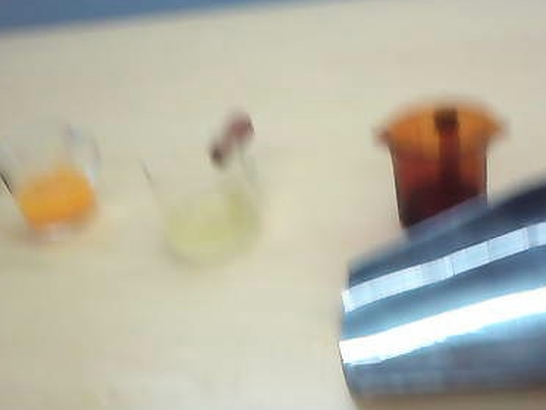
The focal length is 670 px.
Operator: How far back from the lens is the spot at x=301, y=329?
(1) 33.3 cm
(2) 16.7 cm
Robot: (1)
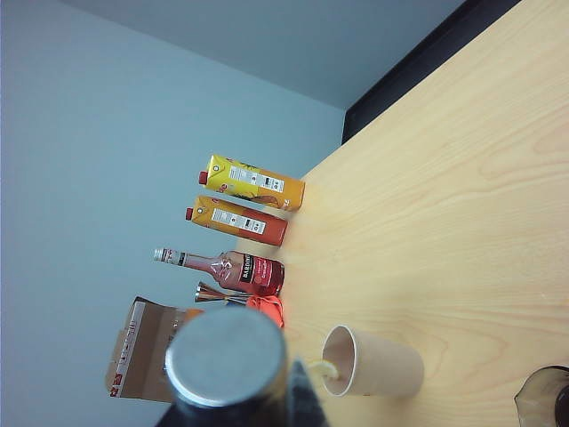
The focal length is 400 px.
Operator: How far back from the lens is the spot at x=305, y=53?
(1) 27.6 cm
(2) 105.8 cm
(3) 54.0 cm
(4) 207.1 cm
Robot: (4)
